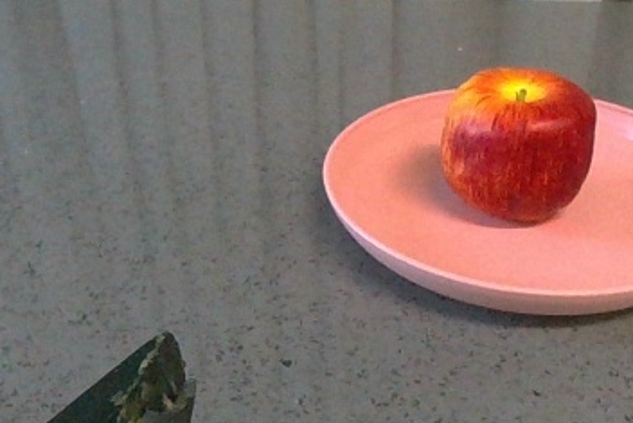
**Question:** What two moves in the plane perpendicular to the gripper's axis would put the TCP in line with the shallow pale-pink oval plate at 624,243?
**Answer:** 9.2 centimetres to the right and 11.8 centimetres down

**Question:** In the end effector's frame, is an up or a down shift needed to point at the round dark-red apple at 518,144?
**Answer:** down

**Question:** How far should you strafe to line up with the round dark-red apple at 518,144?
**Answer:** 3.9 centimetres to the right

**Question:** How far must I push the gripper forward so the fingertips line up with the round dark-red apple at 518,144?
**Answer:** about 19.8 centimetres

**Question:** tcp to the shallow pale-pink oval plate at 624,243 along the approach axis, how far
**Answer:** about 19.8 centimetres

